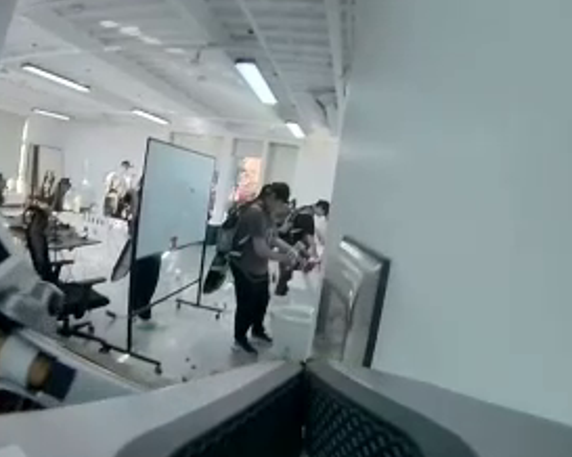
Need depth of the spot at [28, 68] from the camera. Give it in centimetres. About 305.5 cm from the camera.
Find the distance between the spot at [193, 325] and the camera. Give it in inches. The depth is 112.0 in.
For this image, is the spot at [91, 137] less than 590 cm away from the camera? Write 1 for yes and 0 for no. 1
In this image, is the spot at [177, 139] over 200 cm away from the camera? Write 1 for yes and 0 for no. 1
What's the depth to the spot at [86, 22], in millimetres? The spot at [86, 22] sits about 2363 mm away.
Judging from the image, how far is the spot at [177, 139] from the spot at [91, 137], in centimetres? It comes to 118.7 cm.
